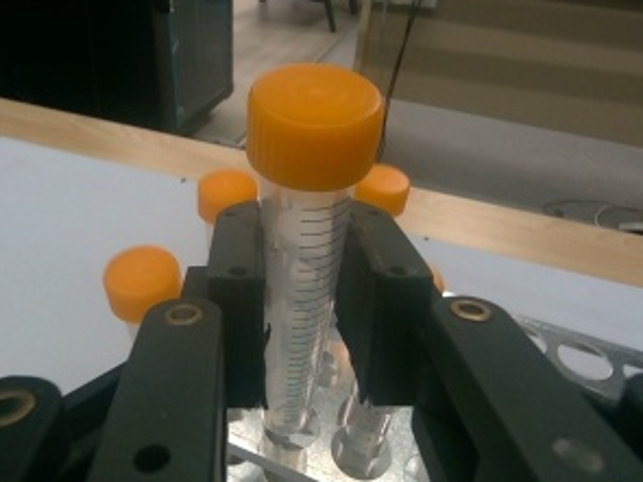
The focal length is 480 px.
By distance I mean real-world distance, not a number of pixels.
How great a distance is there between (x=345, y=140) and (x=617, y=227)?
1.883 meters

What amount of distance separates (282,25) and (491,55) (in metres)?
2.270

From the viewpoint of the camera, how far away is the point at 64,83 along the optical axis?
1.290m

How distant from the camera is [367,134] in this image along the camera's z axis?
0.215 feet

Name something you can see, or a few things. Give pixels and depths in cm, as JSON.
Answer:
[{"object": "orange-capped tube", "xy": [306, 247], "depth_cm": 8.2}]

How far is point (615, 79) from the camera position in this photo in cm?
127.6

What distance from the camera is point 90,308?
272 mm

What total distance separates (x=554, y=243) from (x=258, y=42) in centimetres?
280.9

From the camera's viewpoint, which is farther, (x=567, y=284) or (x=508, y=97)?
(x=508, y=97)

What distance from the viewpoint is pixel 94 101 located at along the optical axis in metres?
1.337

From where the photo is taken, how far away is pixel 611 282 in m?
0.351

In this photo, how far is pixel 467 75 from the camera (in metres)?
1.372

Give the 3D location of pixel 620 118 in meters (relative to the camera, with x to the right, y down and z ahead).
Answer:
(0.765, -0.316, 1.322)

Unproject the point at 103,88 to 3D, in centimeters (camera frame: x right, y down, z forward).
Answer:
(-66.6, -46.8, 138.2)

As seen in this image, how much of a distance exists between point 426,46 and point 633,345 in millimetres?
1223

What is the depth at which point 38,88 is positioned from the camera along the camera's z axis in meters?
1.306

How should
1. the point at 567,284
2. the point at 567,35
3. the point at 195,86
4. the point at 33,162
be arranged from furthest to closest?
the point at 195,86 → the point at 567,35 → the point at 33,162 → the point at 567,284

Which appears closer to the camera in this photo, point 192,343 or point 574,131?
point 192,343
